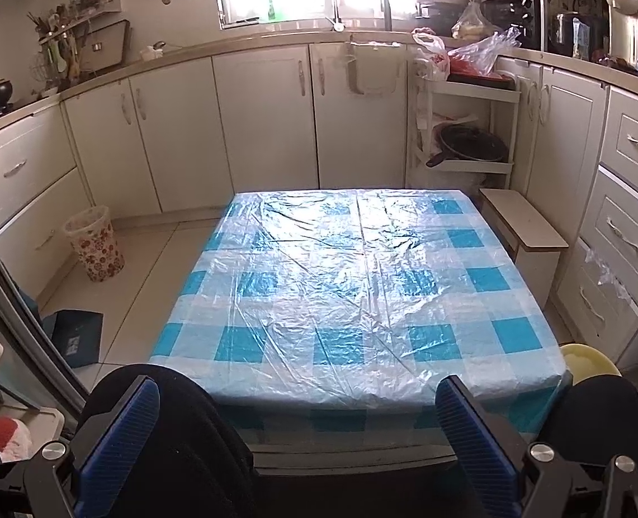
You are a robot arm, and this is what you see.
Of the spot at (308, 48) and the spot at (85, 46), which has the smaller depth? spot at (308, 48)
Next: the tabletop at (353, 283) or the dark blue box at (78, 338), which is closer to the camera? tabletop
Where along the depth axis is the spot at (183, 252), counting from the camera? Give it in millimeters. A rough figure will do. 1340
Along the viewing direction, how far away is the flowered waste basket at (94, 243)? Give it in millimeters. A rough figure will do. 1125
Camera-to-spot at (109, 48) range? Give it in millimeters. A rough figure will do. 1338
